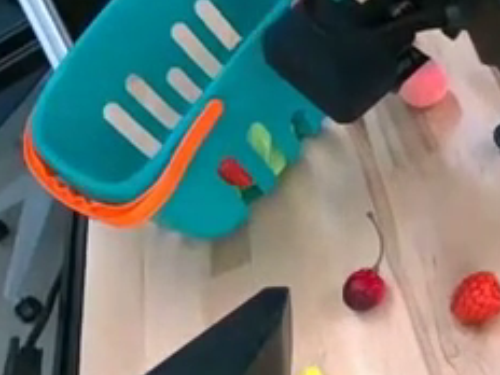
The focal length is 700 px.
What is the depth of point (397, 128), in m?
0.447
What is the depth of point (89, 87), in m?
0.482
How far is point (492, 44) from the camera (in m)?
0.259
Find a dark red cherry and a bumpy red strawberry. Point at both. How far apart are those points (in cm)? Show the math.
Dark red cherry: at (365, 292), depth ≈ 37.3 cm
Bumpy red strawberry: at (477, 300), depth ≈ 33.9 cm
Gap in the image plane ≈ 5.4 cm
Depth gap = 37.3 - 33.9 = 3.4 cm
Straight-line distance = sqrt(gap in the image plane^2 + depth gap^2) = sqrt(5.4^2 + 3.4^2) = 6.4 cm
